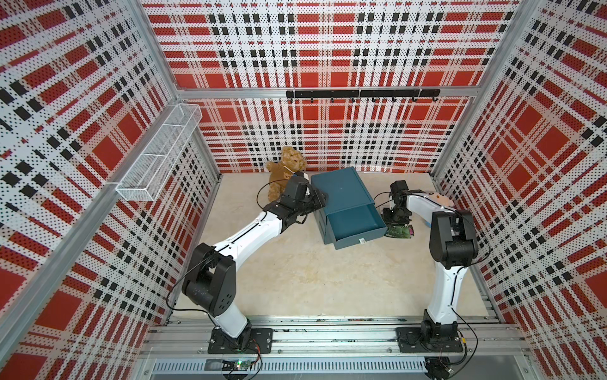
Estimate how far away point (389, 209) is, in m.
0.958
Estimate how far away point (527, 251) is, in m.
0.737
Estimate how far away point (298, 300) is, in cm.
83.6
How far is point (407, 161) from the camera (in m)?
1.236
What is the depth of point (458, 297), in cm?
61.3
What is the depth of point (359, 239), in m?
0.782
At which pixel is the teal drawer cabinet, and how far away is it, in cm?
(350, 213), 81.1 cm
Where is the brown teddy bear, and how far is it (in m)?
(292, 161), 1.117 m
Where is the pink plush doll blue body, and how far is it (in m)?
(444, 201), 1.043 m
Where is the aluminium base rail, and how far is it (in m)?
(364, 347), 0.741 m
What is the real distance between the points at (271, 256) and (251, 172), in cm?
53.7
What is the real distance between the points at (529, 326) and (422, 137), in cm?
81.1
